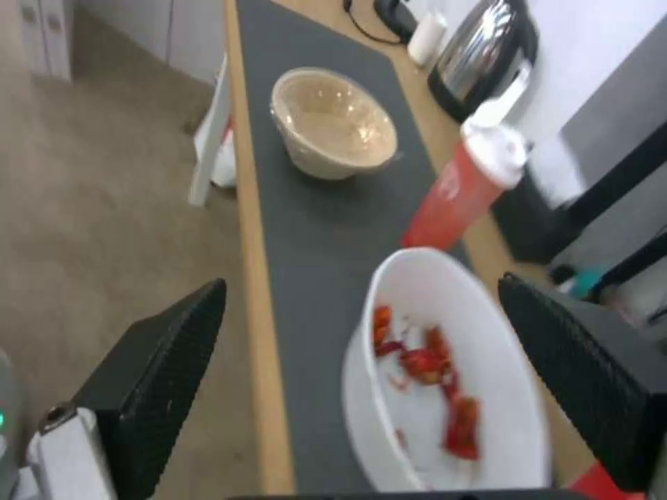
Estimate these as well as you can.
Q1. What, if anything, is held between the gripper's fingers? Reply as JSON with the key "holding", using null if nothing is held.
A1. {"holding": null}

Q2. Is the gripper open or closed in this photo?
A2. The gripper is open.

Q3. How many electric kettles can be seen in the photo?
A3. There is one electric kettle.

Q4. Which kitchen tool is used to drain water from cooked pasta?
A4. A colander

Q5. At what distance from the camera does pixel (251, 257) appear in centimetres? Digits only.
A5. 40.8

